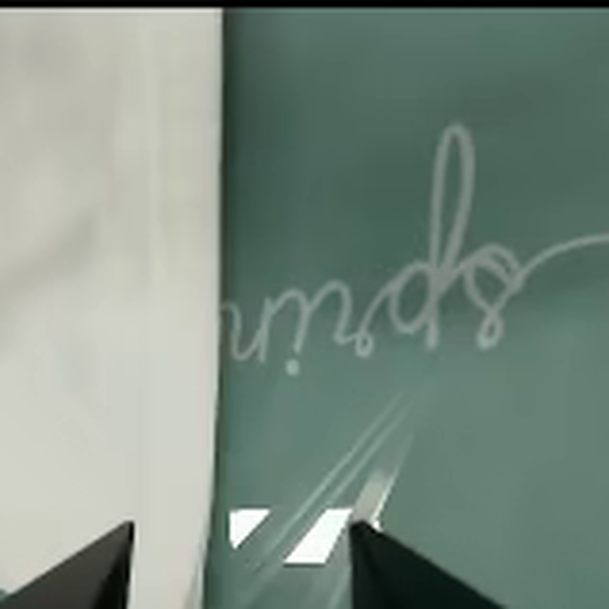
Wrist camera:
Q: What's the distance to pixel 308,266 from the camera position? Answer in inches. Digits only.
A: 8.3
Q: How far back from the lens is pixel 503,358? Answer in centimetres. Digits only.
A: 19.8
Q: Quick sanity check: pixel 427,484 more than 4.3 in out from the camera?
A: yes
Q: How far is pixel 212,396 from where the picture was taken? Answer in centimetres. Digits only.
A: 24.1
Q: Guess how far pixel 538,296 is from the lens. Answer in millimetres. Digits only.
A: 189
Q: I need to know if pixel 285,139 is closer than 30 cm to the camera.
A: yes
